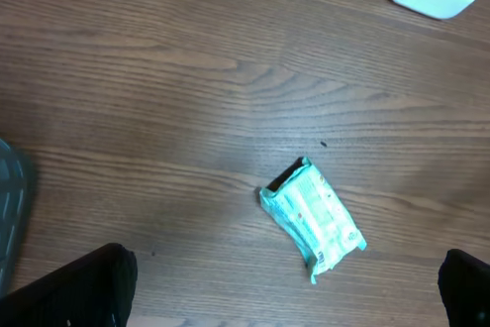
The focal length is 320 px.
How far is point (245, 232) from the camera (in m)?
0.355
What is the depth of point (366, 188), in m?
0.384
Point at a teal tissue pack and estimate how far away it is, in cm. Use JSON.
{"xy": [300, 201], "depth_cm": 33.7}
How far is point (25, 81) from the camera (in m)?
0.314
